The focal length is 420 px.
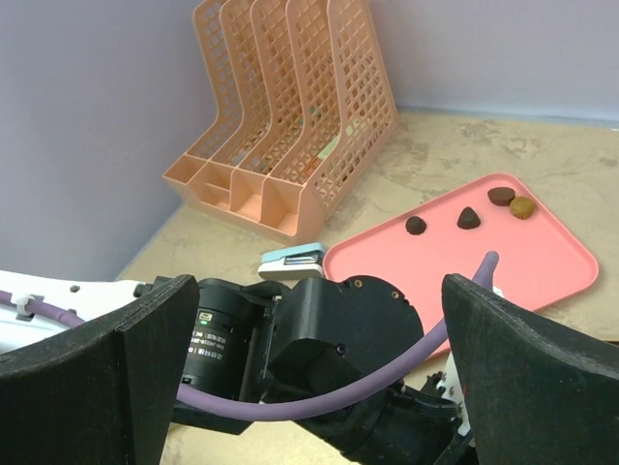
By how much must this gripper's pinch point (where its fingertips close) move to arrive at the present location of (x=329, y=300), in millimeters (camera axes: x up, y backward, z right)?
(-15, -55, 6)

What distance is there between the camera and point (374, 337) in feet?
0.678

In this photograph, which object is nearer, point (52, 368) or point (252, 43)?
point (52, 368)

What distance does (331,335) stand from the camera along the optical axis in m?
0.197

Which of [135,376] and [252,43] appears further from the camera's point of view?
[252,43]

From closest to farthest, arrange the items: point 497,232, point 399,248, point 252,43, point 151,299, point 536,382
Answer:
point 536,382, point 151,299, point 497,232, point 399,248, point 252,43

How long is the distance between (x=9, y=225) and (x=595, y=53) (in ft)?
3.047

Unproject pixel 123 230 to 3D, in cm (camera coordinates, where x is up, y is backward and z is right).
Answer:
(0.4, -85.5, -37.4)

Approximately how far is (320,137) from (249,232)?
0.819ft

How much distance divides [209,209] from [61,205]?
0.256 meters

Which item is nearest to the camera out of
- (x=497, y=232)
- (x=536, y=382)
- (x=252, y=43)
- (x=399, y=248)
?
(x=536, y=382)

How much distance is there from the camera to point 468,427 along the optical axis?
0.240m

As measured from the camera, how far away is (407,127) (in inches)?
30.17

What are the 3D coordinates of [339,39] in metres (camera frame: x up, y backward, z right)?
(0.281, -0.614, 0.045)

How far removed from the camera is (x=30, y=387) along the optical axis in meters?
0.066

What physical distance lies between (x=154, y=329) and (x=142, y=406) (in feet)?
0.062

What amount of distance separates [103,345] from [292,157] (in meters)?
0.747

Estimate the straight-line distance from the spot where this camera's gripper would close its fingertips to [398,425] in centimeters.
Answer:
15.3

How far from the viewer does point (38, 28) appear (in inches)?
26.28

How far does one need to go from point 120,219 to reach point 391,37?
24.22 inches

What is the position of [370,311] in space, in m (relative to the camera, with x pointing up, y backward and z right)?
(-0.040, -0.212, 0.031)

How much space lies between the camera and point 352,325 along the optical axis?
0.670 ft

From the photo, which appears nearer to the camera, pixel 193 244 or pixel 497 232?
pixel 497 232

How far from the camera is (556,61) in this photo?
60.1 centimetres

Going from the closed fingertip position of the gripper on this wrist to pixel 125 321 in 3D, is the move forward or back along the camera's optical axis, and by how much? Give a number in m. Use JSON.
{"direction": "back", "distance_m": 0.049}

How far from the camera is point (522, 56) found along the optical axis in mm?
623

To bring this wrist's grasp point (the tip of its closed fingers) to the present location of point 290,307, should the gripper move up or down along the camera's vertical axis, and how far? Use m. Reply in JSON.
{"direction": "down", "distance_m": 0.021}
